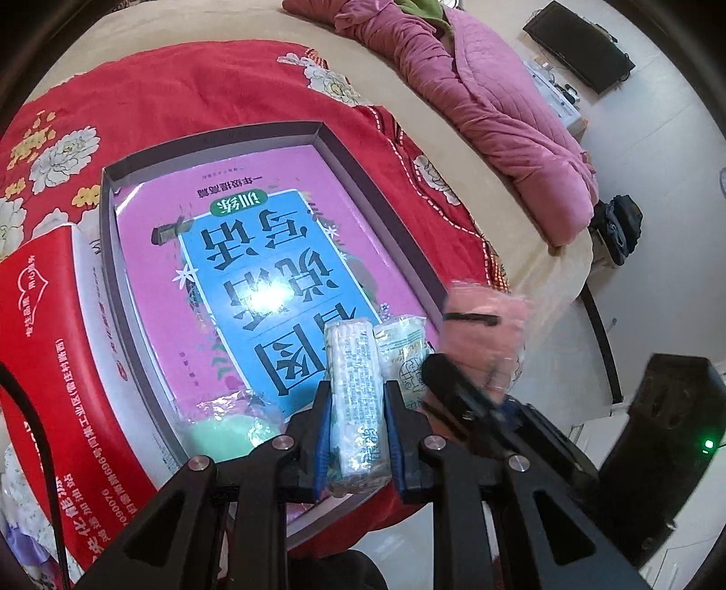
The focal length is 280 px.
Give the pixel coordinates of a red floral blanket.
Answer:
(181, 100)

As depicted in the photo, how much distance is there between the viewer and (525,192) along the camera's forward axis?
1.484 feet

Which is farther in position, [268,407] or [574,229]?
[574,229]

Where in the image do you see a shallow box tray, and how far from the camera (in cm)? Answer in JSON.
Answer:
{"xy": [376, 191], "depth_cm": 23.6}

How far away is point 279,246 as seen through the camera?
0.21 m

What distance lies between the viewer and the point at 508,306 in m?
0.13

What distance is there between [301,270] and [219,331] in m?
0.08

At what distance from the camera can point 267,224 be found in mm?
207

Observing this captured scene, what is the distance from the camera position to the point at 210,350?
0.16 meters

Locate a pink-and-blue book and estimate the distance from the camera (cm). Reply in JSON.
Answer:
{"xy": [254, 272], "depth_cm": 19.1}

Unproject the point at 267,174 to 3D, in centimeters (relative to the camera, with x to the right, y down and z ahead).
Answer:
(-8.6, -13.0, 22.1)

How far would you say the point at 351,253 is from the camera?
0.768 feet

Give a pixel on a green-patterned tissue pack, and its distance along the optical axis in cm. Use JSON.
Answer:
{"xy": [403, 349], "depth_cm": 19.4}

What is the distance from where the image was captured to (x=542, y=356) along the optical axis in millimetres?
1233

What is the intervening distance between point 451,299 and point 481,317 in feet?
0.07

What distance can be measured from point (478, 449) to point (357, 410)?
54 mm

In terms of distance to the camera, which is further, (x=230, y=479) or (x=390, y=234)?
(x=390, y=234)

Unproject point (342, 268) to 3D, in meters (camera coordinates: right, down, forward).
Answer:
(-0.014, -0.040, 0.225)

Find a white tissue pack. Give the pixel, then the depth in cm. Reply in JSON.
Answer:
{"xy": [358, 400], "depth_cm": 10.9}

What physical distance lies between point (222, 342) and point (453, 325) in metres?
0.14

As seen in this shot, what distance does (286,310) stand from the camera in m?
0.19

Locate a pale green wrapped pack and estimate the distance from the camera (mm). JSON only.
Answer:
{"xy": [226, 430], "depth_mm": 123}

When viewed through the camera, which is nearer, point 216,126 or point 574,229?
point 216,126
